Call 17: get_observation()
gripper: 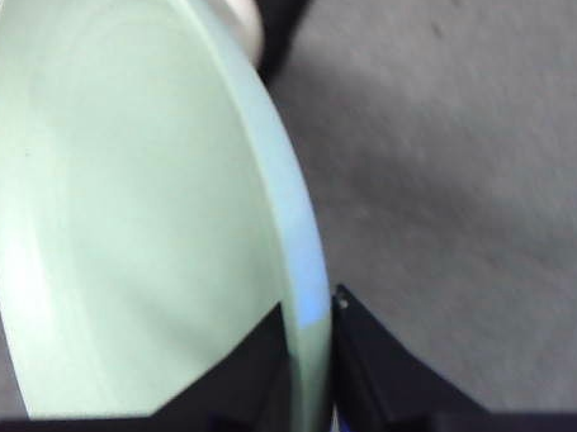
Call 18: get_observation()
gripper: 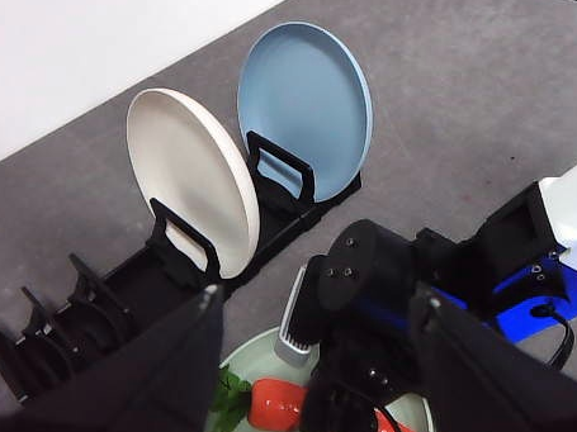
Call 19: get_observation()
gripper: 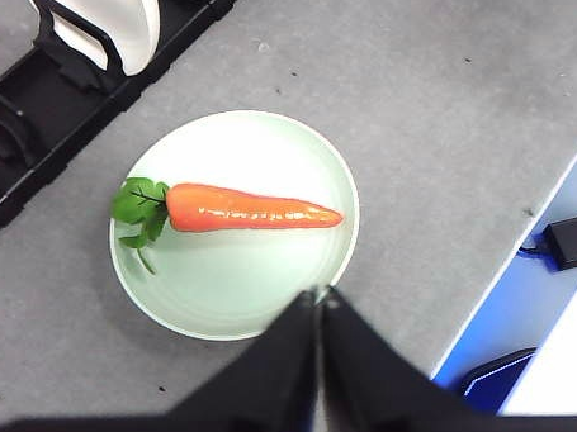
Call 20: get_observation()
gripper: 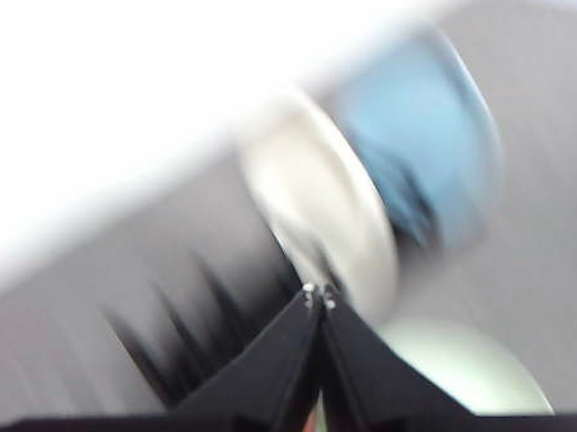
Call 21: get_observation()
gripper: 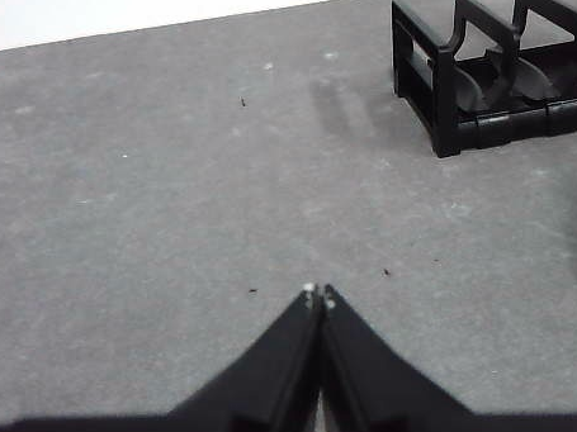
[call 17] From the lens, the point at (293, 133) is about 417 millimetres away.
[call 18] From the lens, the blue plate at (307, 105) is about 646 millimetres away.
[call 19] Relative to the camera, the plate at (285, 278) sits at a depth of 465 millimetres.
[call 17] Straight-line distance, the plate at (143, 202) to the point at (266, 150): 99 millimetres.
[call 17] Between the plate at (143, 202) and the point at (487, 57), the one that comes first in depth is the plate at (143, 202).
